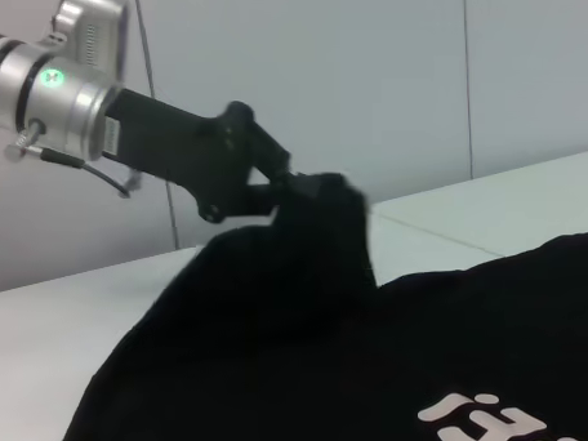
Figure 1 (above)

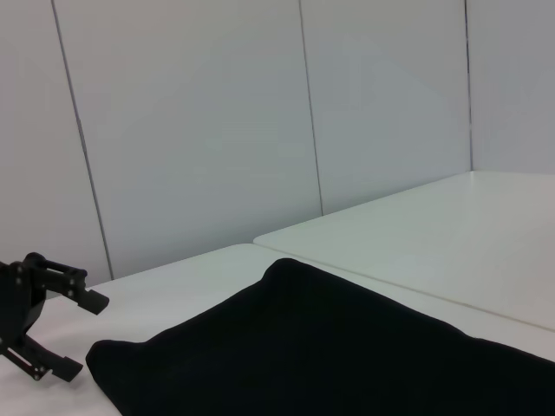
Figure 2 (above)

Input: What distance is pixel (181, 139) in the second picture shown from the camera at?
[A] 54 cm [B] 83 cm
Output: B
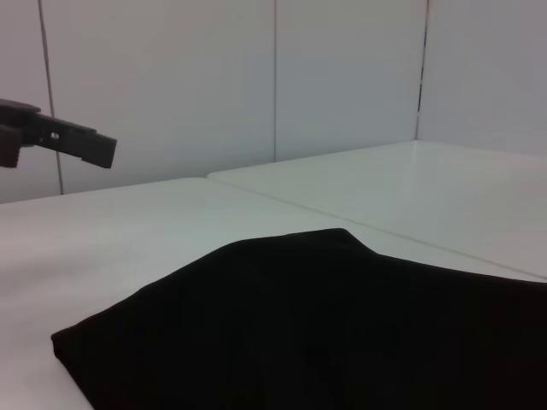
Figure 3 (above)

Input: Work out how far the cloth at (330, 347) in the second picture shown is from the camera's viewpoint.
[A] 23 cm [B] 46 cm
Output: B
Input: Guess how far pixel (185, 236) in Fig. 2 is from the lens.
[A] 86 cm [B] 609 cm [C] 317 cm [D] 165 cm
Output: A
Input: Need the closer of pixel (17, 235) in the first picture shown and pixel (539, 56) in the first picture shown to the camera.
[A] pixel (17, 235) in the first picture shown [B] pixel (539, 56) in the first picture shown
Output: A
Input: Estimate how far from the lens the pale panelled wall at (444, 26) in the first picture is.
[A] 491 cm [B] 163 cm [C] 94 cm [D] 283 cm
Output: C
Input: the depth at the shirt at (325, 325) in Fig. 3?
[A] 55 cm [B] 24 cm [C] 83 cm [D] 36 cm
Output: D
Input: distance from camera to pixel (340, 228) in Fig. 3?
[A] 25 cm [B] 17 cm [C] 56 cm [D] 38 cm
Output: C
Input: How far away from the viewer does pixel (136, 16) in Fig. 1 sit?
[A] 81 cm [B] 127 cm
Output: A
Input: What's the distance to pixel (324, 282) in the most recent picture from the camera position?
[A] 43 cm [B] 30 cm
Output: A
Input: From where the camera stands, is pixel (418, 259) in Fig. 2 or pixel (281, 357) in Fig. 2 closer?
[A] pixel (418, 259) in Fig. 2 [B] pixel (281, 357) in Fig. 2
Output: B
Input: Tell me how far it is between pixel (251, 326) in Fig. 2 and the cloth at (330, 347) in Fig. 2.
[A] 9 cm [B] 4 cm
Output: A
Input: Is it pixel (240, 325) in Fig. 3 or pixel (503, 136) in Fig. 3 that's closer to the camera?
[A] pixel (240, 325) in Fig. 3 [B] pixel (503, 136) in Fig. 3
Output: A
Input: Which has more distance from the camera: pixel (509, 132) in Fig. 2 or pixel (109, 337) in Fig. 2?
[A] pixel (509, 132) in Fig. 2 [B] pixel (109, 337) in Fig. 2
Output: A
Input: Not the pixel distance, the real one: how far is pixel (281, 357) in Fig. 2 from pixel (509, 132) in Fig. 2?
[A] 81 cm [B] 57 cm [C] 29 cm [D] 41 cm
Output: A
